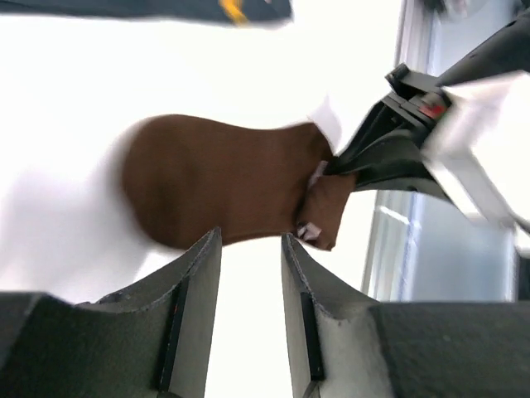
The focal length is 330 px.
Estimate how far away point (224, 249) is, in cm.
22.9
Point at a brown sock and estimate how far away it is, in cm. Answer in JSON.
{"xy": [217, 189], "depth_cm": 22.1}
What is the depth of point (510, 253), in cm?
68.2
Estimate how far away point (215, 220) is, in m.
0.220
